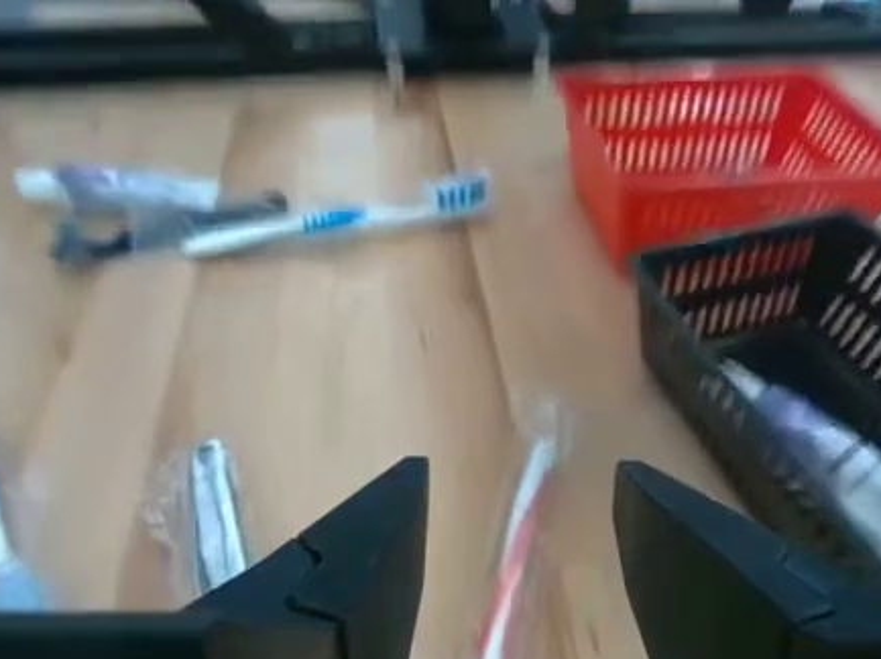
### If a grasp were aimed at the exact centre of this view, on which side of the gripper would the white-and-blue toothbrush at (15, 590) be, right or left?
A) left B) right
A)

### Which direction, right or left, do you sweep the white-and-blue toothbrush at (15, 590) to get it farther from the gripper, as the camera sees it?
A) right B) left
B)

